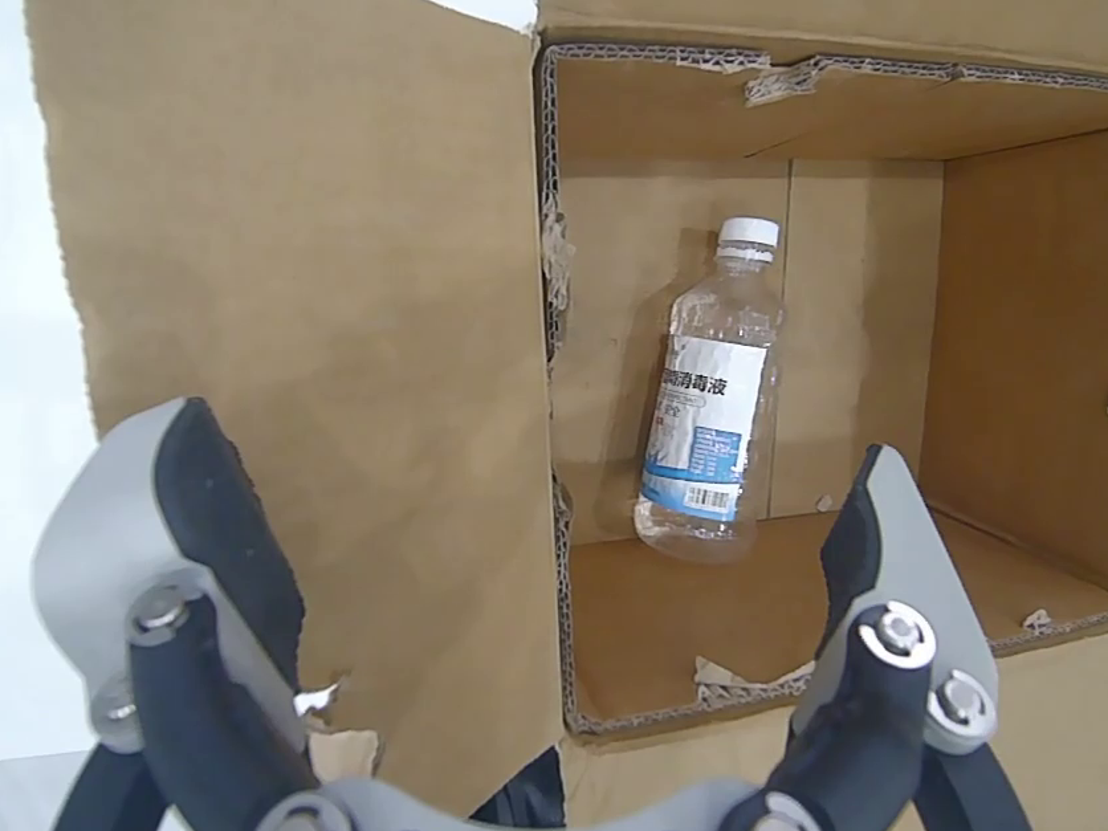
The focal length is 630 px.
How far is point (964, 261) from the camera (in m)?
0.375
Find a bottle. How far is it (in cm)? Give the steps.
Pixel: (695, 508)
Edges: (688, 558), (752, 217)
Size in the image = √((752 - 688)² + (558 - 217)²) = 347 px
Real size ≈ 18.1 cm
Distance from the camera = focal length × real size / size in the image = 630 × 18.1 / 347 = 32.9 cm
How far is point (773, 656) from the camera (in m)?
0.267
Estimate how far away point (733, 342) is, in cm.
31.4
